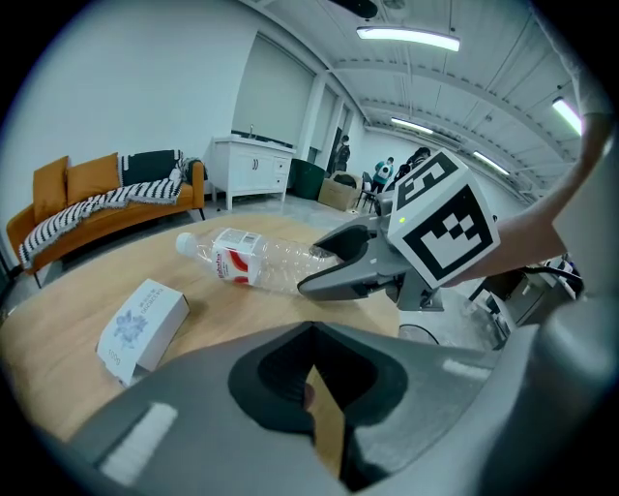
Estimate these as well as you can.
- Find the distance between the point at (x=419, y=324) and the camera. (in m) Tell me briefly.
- It's roughly 0.755 m from the lens.
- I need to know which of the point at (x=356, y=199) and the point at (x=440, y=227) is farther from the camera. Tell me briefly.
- Farther: the point at (x=356, y=199)
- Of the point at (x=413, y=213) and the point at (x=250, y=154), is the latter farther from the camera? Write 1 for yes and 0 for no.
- 1
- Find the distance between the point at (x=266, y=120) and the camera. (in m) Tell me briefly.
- I'd say 1.799 m.
